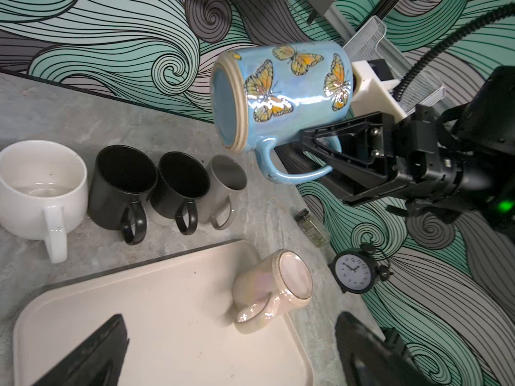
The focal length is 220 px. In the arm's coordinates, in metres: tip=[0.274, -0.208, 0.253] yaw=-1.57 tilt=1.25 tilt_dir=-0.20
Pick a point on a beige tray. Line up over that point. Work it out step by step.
Beige tray: at (143, 317)
Going straight down, the gripper lands at: (118, 378)
Gap right in the picture ≈ 0.012 m
Gap up in the picture ≈ 0.061 m
Picture right, in the arm's axes = (cos(yaw), sin(yaw)) = (cos(-1.57), sin(-1.57)) = (0.001, -1.000)
Picture up, in the arm's axes = (-sin(yaw), cos(yaw)) = (1.000, 0.001)
Move = gap right × picture right + gap up × picture up = 0.012 × (0.001, -1.000) + 0.061 × (1.000, 0.001) = (0.061, -0.012) m
Goal = tip + move = (0.274, -0.208) + (0.061, -0.012) = (0.335, -0.220) m
Distance to move = √(0.061² + (-0.012)²) = 0.062 m
Lined up already (within 0.02 m)? 0.062 ≥ 0.02, so no
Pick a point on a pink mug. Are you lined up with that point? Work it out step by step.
Pink mug: at (273, 287)
Going straight down, the gripper lands at: (118, 378)
Gap right in the picture ≈ 0.167 m
Gap up in the picture ≈ 0.097 m
Picture right, in the arm's axes = (cos(yaw), sin(yaw)) = (cos(-1.57), sin(-1.57)) = (0.001, -1.000)
Picture up, in the arm's axes = (-sin(yaw), cos(yaw)) = (1.000, 0.001)
Move = gap right × picture right + gap up × picture up = 0.167 × (0.001, -1.000) + 0.097 × (1.000, 0.001) = (0.097, -0.167) m
Goal = tip + move = (0.274, -0.208) + (0.097, -0.167) = (0.371, -0.375) m
Distance to move = √(0.097² + (-0.167)²) = 0.193 m
Lined up (within 0.02 m)? 0.193 ≥ 0.02, so no
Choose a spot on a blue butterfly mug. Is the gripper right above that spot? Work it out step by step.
Blue butterfly mug: at (287, 96)
Going straight down, the gripper lands at: (118, 378)
Gap right in the picture ≈ 0.030 m
Gap up in the picture ≈ 0.153 m
Picture right, in the arm's axes = (cos(yaw), sin(yaw)) = (cos(-1.57), sin(-1.57)) = (0.001, -1.000)
Picture up, in the arm's axes = (-sin(yaw), cos(yaw)) = (1.000, 0.001)
Move = gap right × picture right + gap up × picture up = 0.030 × (0.001, -1.000) + 0.153 × (1.000, 0.001) = (0.153, -0.030) m
Goal = tip + move = (0.274, -0.208) + (0.153, -0.030) = (0.427, -0.238) m
Distance to move = √(0.153² + (-0.030)²) = 0.156 m
Lined up (within 0.02 m)? 0.156 ≥ 0.02, so no
